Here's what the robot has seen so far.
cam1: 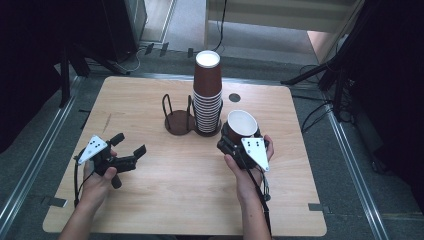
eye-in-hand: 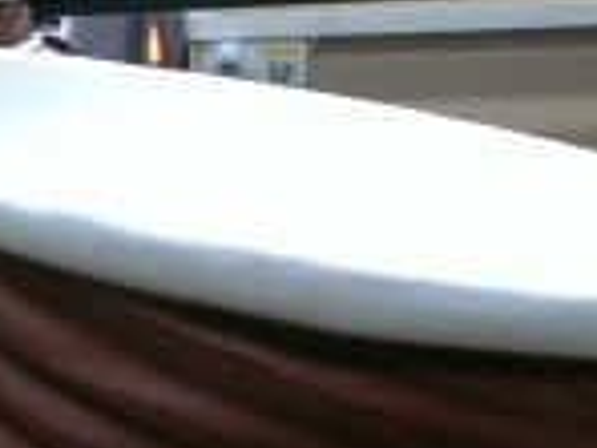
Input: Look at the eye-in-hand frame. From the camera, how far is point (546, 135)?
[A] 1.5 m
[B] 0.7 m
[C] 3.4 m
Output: [A]
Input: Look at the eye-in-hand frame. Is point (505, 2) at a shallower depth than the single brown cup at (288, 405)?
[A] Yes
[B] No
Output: [B]
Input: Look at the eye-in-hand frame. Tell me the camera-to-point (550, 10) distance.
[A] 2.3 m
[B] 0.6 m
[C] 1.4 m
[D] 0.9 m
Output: [C]
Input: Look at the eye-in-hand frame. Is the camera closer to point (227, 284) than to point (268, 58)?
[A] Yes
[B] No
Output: [A]
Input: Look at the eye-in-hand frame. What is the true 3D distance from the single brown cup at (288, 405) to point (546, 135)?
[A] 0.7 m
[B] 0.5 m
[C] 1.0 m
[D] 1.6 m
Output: [D]
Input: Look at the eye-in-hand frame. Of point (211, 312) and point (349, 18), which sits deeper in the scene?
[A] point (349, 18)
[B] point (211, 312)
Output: [A]
